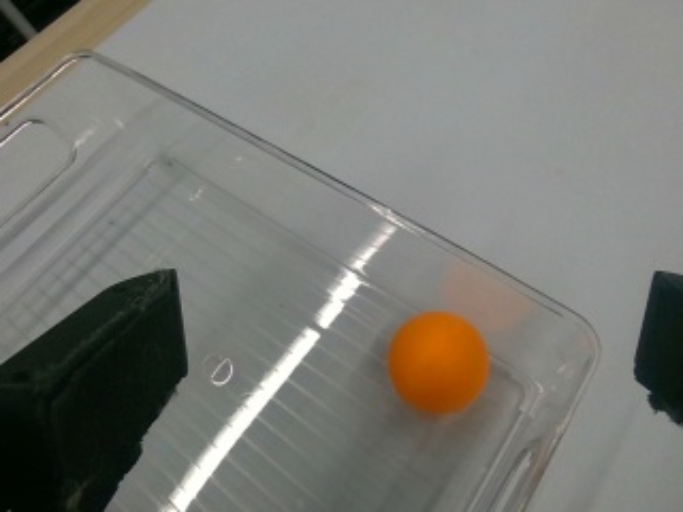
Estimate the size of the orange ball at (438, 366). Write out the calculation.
Actual size: about 3.8 cm
Edges: (438, 312), (438, 412)
Size in pixels = 412 - 312 = 100 px
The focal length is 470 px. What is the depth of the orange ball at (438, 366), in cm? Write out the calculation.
Distance from the camera = focal length * actual size / size in pixels = 470 * 3.8 / 100 = 17.9 cm
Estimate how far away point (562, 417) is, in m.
0.20
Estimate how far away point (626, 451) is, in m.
0.19
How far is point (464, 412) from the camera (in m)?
0.20
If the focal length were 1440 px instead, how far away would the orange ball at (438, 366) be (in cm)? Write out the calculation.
Distance from the camera = focal length * actual size / size in pixels = 1440 * 3.8 / 100 = 54.7 cm
